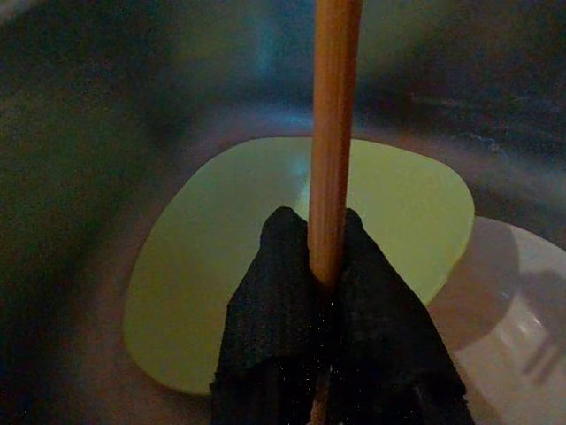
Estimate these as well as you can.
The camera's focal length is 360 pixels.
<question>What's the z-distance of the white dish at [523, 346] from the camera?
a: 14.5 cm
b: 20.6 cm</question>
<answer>b</answer>
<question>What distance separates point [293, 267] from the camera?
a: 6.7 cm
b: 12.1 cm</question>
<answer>a</answer>
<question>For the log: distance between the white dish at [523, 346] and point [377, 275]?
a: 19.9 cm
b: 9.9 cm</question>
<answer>a</answer>
